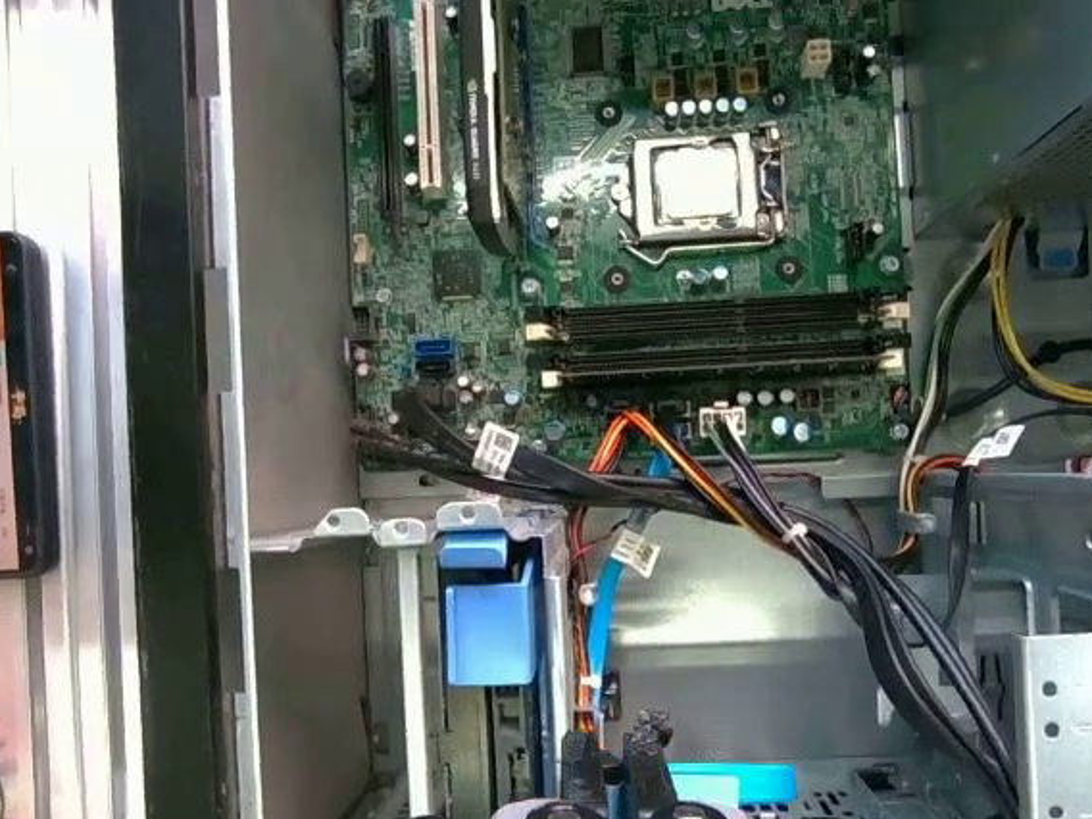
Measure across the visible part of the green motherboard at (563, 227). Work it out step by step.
Real size: about 24.4 cm
Opposite edges: (352, 227), (900, 227)
Size in the image = 900 - 352 = 548 px
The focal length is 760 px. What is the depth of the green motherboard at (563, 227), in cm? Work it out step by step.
Depth = focal length * real size / size in the image = 760 * 24.4 / 548 = 33.8 cm
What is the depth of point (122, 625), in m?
0.37
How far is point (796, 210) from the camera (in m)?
0.33
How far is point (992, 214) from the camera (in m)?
0.31
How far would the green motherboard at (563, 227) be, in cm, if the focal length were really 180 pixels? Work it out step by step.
Depth = focal length * real size / size in the image = 180 * 24.4 / 548 = 8.0 cm
